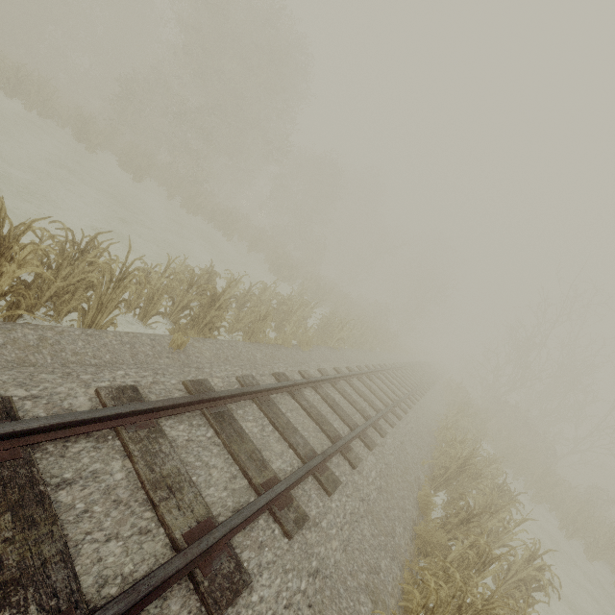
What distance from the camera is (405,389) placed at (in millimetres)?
14703

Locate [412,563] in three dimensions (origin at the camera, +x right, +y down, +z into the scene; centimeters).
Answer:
(181, 441, 530)

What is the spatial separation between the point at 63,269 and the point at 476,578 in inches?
332

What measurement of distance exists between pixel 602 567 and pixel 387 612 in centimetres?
1820

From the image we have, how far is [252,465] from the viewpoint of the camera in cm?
401

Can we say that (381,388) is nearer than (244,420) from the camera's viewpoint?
No

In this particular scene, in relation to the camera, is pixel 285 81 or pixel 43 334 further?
pixel 285 81

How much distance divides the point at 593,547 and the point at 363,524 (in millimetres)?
16471

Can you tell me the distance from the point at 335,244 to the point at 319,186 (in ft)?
46.5

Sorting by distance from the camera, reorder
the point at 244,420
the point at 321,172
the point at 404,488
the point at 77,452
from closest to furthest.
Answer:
1. the point at 77,452
2. the point at 244,420
3. the point at 404,488
4. the point at 321,172

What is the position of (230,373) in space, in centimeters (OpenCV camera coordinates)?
(-142, 121, 566)

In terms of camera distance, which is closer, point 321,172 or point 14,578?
point 14,578

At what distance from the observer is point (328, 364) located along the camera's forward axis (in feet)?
33.0

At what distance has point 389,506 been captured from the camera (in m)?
5.71

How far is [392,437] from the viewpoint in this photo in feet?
27.3

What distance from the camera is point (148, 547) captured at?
256cm

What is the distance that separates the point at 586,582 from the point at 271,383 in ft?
50.0

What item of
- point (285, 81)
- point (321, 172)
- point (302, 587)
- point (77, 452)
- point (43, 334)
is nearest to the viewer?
point (77, 452)

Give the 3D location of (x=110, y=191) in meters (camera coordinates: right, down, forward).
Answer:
(-8.98, -5.29, 14.05)

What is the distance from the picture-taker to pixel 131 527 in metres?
2.59

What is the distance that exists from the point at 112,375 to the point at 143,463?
4.39ft

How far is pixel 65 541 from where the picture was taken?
2209 millimetres
